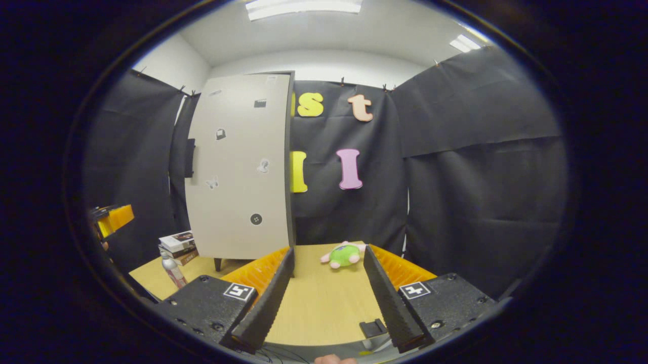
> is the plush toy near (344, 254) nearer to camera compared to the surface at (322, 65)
Yes
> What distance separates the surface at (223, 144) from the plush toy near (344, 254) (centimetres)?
71.6
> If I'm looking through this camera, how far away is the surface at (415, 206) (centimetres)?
102.2
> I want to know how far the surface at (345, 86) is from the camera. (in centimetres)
112.8
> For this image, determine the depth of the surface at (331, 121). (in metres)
1.101
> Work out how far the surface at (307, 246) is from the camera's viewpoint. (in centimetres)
100.9
